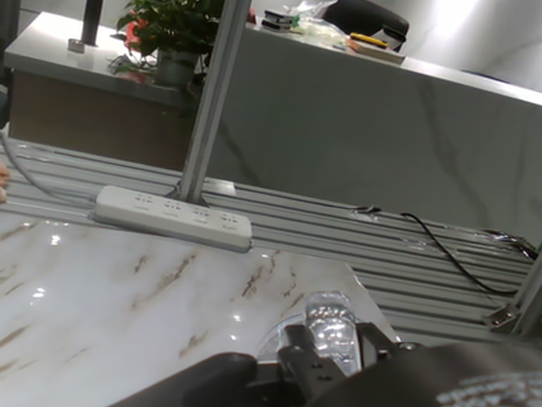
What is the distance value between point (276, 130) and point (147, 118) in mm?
489

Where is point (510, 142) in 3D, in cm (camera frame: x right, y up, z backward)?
(85.6, 21.9, -213.8)

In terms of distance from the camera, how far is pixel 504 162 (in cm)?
216.9

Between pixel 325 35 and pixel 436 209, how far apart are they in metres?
0.772

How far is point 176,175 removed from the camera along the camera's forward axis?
1.008m

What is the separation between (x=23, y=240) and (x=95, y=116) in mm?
1497

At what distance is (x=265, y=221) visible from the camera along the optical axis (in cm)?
94.1

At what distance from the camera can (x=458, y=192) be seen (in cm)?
219.9

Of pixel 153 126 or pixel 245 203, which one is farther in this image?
pixel 153 126

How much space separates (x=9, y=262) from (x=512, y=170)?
6.417 ft

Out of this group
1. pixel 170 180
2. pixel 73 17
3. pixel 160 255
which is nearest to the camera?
pixel 160 255

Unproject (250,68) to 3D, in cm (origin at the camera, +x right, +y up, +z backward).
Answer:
(-6.8, 44.9, -191.6)

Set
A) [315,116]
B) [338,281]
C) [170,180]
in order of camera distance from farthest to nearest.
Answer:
[315,116] > [170,180] > [338,281]

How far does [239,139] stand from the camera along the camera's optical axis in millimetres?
2043

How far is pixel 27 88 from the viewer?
6.571 ft

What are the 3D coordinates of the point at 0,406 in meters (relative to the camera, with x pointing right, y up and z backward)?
(-0.221, -0.166, -0.460)

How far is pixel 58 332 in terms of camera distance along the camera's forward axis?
557 mm

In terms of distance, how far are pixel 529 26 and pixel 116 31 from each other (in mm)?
2195

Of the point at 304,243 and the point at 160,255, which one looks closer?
the point at 160,255

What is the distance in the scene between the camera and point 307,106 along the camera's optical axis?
1995 millimetres

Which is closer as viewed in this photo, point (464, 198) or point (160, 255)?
point (160, 255)

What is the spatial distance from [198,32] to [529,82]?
2.199 meters

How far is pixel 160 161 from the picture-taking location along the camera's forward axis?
221.1 centimetres
